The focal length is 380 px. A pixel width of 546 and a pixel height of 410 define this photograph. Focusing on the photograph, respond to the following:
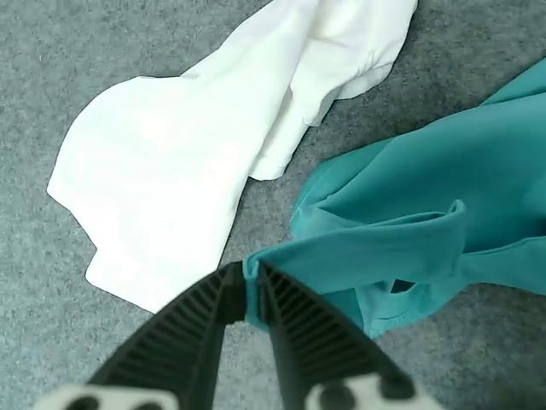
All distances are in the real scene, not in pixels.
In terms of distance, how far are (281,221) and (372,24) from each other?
138 millimetres

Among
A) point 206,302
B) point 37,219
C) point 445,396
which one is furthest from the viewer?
point 37,219

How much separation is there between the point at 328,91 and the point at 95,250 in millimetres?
219

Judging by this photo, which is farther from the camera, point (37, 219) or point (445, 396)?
point (37, 219)

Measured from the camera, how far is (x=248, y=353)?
0.898 ft

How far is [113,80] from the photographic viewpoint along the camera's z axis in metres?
0.320

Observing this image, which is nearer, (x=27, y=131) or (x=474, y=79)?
(x=474, y=79)

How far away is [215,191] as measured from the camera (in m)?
0.265

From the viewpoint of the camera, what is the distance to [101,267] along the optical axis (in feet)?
0.971

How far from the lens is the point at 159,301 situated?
0.287 metres

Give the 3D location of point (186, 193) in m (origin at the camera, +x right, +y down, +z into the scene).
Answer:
(-0.059, -0.009, 0.271)

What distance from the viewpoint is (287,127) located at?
0.808 feet

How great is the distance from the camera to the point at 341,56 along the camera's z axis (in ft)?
0.753

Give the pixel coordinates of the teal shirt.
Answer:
[426,214]

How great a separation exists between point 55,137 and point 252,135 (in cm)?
19.5

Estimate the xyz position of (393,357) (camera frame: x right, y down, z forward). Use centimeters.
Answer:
(7.9, 9.8, 25.0)

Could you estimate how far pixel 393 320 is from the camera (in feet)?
0.730

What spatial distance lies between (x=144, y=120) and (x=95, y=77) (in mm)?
90
